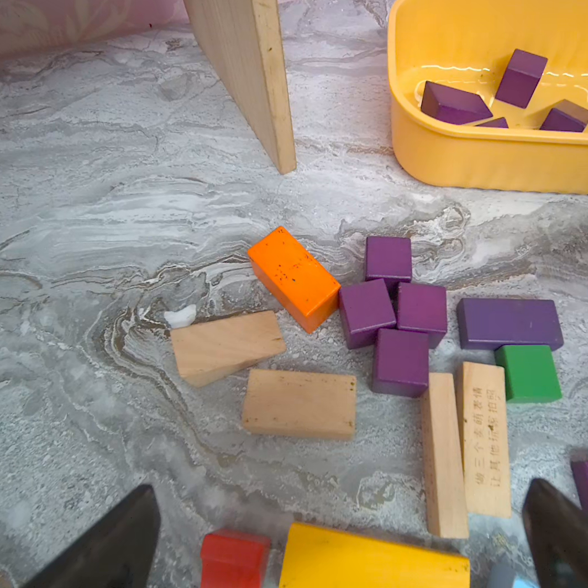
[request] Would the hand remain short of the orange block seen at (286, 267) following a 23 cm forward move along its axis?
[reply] no
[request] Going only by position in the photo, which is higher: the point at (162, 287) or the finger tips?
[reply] the point at (162, 287)
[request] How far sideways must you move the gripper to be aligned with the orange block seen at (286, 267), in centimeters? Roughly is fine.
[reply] left: 4 cm
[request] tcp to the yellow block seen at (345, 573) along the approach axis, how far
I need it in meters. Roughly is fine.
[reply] 0.04 m
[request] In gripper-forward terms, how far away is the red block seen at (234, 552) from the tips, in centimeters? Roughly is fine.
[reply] 4 cm
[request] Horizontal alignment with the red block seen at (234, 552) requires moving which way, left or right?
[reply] left
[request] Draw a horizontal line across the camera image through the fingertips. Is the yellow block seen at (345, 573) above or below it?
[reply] below
